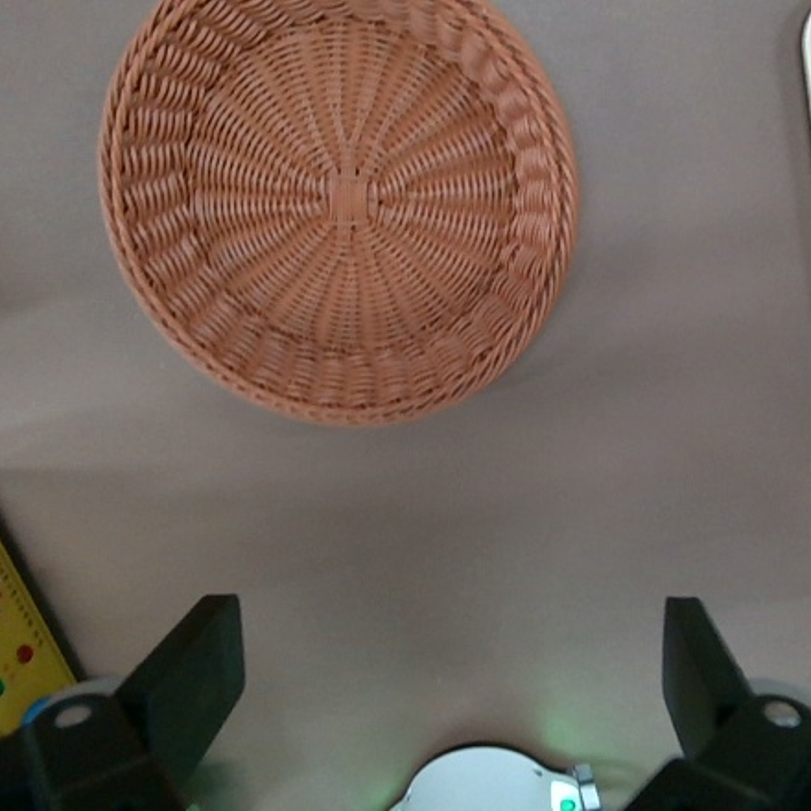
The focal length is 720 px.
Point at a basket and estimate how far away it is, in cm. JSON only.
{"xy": [336, 161], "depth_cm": 46.8}
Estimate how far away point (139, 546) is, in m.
0.578
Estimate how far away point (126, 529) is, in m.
0.572
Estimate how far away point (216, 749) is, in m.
0.652
